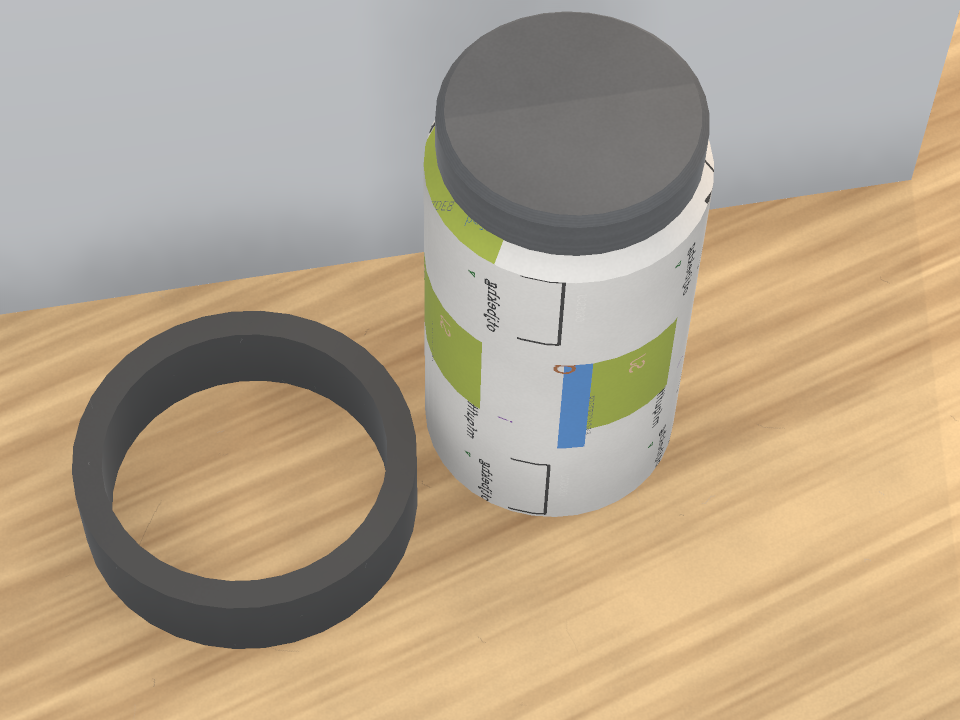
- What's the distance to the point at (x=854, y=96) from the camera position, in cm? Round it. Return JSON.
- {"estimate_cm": 66}
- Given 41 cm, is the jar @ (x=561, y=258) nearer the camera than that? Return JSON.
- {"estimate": false}
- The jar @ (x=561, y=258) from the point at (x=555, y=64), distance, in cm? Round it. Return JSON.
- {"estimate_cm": 5}
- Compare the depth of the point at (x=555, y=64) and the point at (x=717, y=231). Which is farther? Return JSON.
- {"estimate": "point at (x=717, y=231)"}
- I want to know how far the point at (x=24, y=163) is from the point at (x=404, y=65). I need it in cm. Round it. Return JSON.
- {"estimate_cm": 10}
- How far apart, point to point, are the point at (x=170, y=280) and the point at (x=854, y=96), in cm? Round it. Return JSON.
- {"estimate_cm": 20}
